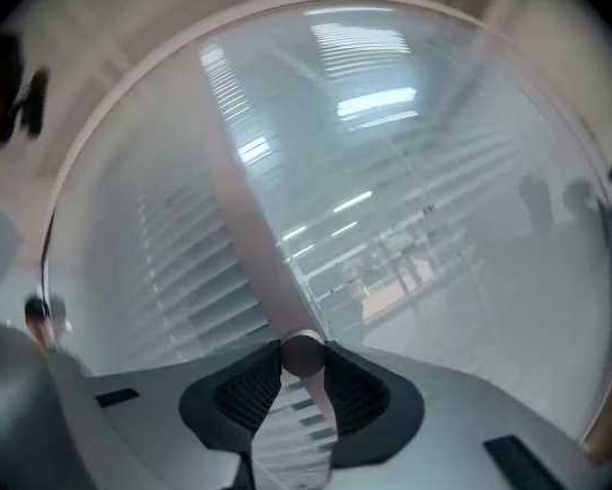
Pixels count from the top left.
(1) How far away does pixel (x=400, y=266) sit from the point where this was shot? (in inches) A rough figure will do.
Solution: Roughly 5in.
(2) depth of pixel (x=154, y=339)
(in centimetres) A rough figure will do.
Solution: That's 14cm.
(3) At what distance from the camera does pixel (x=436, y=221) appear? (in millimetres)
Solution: It's about 124mm away.
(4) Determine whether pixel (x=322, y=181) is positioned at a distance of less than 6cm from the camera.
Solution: no
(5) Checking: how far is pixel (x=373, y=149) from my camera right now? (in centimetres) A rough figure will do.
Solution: Pixel (x=373, y=149) sits about 14cm away.
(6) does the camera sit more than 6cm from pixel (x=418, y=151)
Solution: yes
